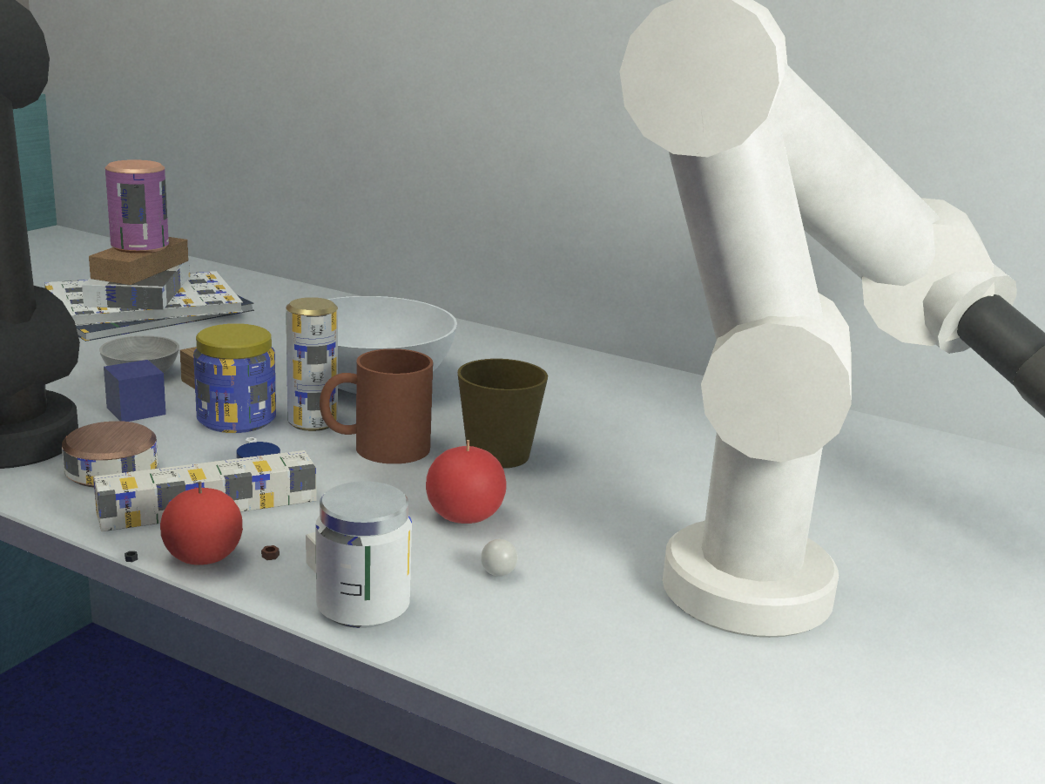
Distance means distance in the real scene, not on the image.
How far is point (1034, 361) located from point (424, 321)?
2.400 ft

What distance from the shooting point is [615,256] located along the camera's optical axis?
1.47m

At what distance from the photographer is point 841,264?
132.8cm

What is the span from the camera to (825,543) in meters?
1.05

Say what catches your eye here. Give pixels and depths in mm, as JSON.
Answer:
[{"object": "nut", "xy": [270, 552], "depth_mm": 965}, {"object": "can", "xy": [311, 360], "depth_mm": 1189}]

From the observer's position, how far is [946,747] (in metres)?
0.79

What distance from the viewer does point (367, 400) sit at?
114.1 cm

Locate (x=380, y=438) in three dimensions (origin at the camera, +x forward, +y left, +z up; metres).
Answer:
(1.148, 0.141, -0.046)

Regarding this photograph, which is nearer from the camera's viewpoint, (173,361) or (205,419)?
(205,419)

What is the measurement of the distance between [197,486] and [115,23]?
1.05m

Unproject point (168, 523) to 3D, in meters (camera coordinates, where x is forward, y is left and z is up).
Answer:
(0.927, 0.285, -0.105)

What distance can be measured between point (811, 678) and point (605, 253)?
0.74 m

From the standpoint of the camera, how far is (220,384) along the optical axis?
118.0cm

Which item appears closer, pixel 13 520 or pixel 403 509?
pixel 403 509

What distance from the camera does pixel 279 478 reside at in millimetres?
1047

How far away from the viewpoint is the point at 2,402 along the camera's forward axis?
3.603 feet

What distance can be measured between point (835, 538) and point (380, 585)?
0.44m

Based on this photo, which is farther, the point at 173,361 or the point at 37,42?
the point at 173,361
